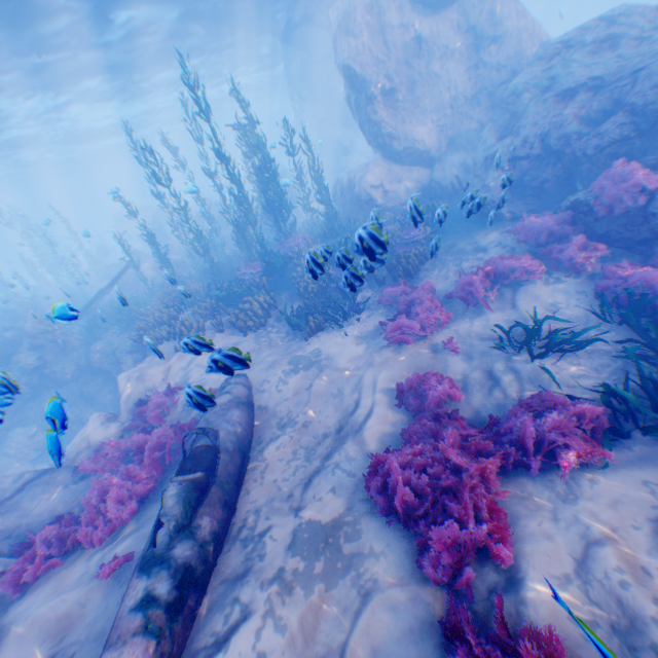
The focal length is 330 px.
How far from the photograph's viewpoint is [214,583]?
429 cm

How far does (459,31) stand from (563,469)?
1863 centimetres

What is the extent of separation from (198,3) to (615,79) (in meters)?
19.4

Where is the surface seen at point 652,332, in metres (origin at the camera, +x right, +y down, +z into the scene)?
(5.48, 0.06, 5.57)

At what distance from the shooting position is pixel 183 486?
4.85m

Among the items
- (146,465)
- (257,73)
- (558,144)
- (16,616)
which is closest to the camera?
(16,616)

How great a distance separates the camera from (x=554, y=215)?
881 cm

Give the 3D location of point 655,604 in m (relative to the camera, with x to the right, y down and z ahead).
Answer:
(3.07, 2.58, 3.09)

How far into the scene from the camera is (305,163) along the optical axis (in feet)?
119

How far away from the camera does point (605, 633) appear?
9.59 feet

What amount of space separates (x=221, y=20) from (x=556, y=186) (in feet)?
71.0

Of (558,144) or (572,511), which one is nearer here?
(572,511)

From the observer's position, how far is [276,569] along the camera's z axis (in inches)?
166

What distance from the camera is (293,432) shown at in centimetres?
700

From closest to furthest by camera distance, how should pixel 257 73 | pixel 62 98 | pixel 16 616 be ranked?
pixel 16 616
pixel 62 98
pixel 257 73

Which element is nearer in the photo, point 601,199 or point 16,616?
point 16,616

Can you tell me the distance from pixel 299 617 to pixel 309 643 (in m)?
0.29

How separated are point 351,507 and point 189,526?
227 cm

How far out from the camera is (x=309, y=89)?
27.5m

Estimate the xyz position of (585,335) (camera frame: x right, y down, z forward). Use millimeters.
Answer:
(5226, 136, 6703)

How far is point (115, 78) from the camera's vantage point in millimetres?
22594

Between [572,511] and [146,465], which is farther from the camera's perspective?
[146,465]

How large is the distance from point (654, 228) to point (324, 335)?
8.30m
